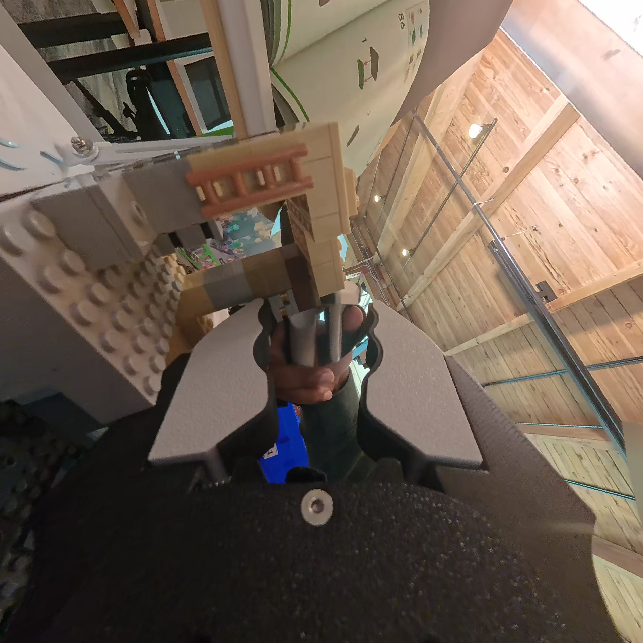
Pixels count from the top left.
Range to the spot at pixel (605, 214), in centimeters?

About 206.7 centimeters.

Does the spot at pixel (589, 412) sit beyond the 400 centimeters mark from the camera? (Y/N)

N.

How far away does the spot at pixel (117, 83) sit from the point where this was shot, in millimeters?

About 2504 millimeters.

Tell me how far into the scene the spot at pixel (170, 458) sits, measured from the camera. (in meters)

About 0.060 meters.

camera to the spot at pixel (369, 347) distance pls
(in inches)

About 4.1 inches.

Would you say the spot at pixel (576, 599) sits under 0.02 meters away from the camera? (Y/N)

N.

